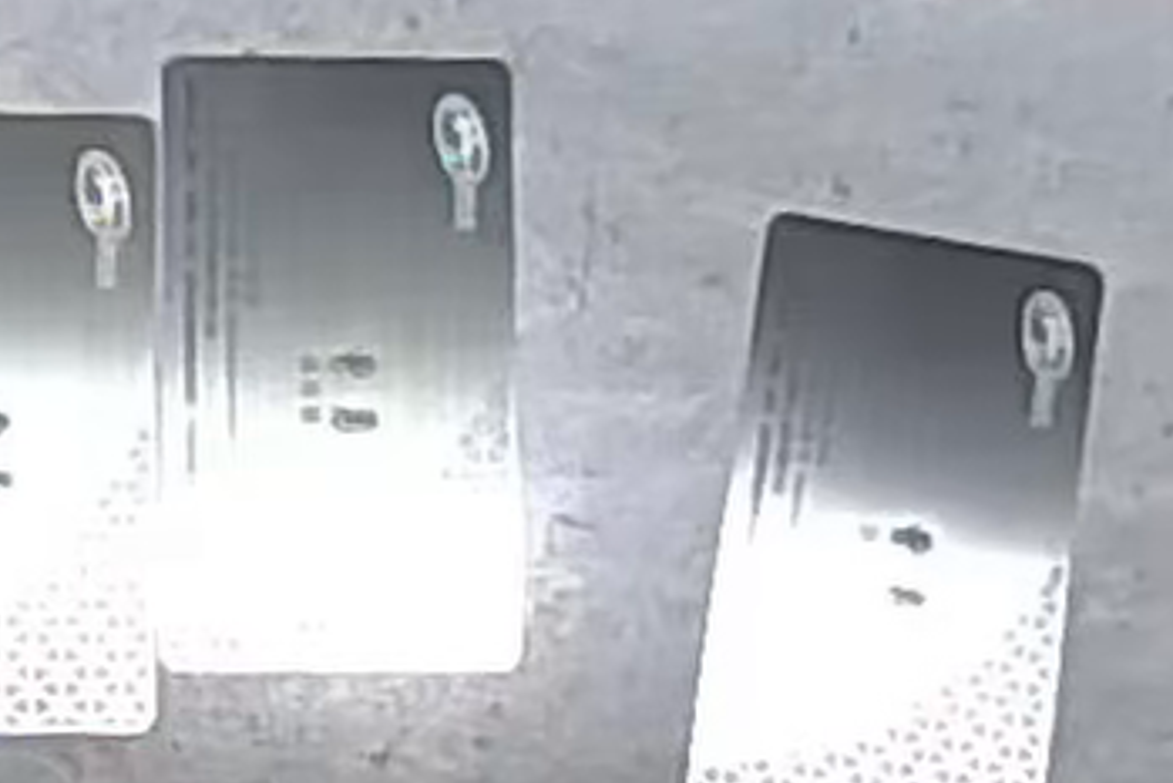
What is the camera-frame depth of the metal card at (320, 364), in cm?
33.5
